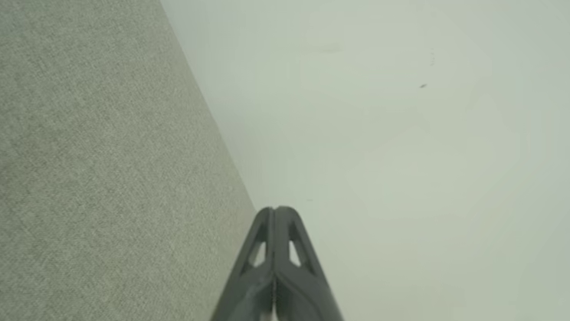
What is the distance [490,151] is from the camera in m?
0.55

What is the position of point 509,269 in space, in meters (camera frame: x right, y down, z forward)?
(0.394, 0.192, 0.660)

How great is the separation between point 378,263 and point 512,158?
0.28 meters

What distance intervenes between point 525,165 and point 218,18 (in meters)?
0.48

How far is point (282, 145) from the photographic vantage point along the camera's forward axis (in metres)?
0.57

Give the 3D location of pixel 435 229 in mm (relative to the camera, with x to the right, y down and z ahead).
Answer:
(249, 115, 628)

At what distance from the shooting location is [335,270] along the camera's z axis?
69.3 centimetres

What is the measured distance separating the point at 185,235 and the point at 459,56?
1.367ft

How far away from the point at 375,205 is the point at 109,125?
49.4 centimetres

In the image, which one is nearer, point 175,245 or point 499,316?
point 175,245

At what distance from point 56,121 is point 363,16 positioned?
15.77 inches

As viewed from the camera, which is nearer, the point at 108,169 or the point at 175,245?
the point at 108,169

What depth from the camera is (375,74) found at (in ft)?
1.65

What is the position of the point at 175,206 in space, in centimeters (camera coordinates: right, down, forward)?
(-7.0, 2.9, 23.3)

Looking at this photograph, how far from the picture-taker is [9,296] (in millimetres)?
121

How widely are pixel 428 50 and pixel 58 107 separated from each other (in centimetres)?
44.3

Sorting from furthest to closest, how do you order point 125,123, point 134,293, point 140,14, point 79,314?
1. point 140,14
2. point 125,123
3. point 134,293
4. point 79,314

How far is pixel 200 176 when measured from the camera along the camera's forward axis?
28.2 cm

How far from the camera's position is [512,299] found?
0.69 m

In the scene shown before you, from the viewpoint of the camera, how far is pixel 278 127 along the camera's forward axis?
1.821 ft

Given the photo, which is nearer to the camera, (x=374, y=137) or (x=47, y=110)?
(x=47, y=110)

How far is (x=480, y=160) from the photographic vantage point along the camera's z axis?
557 mm

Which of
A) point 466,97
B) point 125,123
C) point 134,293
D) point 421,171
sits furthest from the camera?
point 421,171
